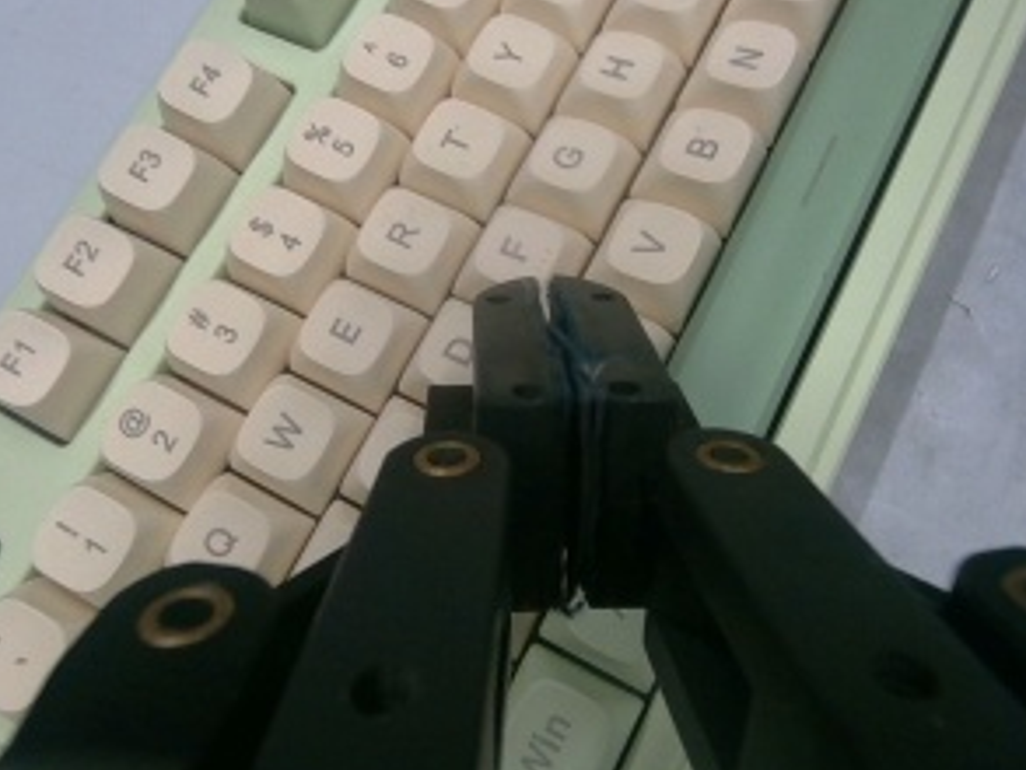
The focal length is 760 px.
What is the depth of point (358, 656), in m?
0.054
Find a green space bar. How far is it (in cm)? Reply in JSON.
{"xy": [737, 355], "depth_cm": 11.3}
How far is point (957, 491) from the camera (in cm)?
12.8
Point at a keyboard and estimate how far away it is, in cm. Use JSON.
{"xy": [414, 138], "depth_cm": 12.9}
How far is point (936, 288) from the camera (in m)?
0.138
